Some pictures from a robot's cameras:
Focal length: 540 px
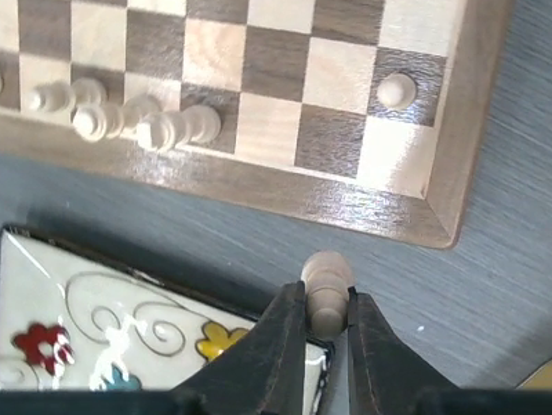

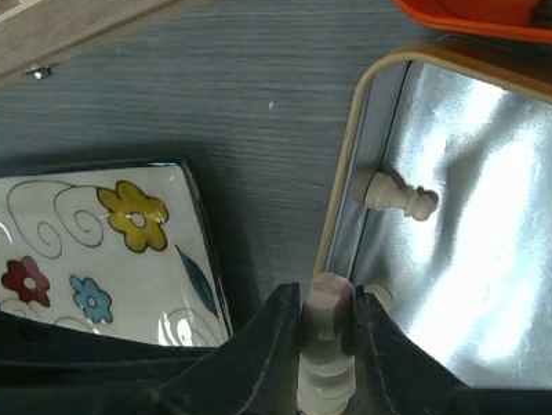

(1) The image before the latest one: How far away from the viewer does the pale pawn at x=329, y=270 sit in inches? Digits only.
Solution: 6.0
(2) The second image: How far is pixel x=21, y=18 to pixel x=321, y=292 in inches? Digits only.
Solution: 9.2
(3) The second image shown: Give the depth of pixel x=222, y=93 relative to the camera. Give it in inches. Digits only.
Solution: 10.6
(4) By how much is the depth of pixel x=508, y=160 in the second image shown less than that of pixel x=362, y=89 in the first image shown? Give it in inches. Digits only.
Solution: 1.4
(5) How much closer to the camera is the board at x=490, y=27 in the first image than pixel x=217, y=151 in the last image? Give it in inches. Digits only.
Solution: 2.6
